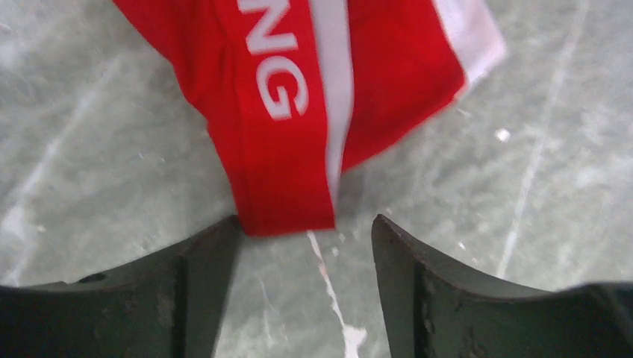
1. From where the camera sits, does the spot at (53, 310) lie nearer than the spot at (228, 170)?
yep
2. Which is closer to the camera if you compare the spot at (104, 171) and the spot at (334, 277)?
the spot at (104, 171)
3. What distance is the spot at (346, 102) from the camera at? Roughly is fine.
14cm
4. Along the viewing direction, how far away is the spot at (148, 97)? Roughly is fine.
13cm
